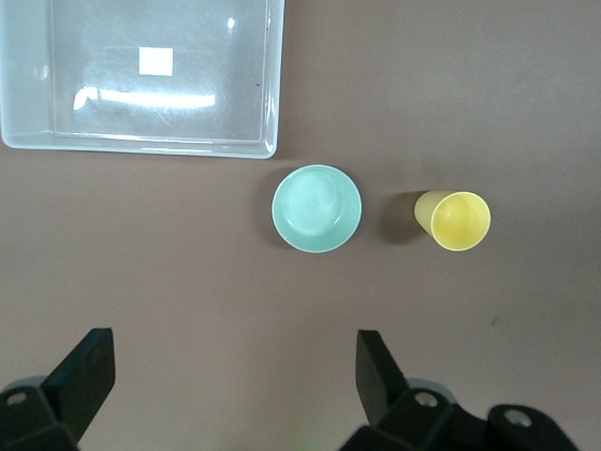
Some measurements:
Which is longer in reality, the mint-green bowl at (316, 204) or the white sticker?
=> the mint-green bowl
From the camera's view, to reach the white sticker, which way must the mint-green bowl at (316, 204) travel horizontally?
=> left
The white sticker remains still. In the picture, must the mint-green bowl at (316, 204) travel down or up to get to it?
=> up
